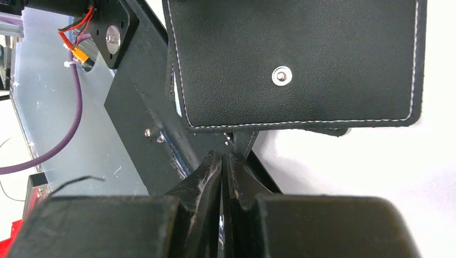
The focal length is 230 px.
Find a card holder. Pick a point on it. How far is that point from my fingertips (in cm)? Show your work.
Where the fingertips would meet: pixel (222, 156), depth ~ 14.9 cm
Card holder: pixel (289, 64), depth ~ 10.5 cm
Forward = object depth - fingertip depth = 10.5 - 14.9 = -4.4 cm
Right of the fingertips ~ 3.1 cm
Down from the fingertips ~ -4.7 cm
Straight-line distance = sqrt(forward**2 + right**2 + down**2) = sqrt((-4.4)**2 + 3.1**2 + (-4.7)**2) = 7.1 cm
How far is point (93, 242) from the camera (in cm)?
2.9
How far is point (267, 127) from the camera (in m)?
0.115
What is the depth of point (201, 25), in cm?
10.8
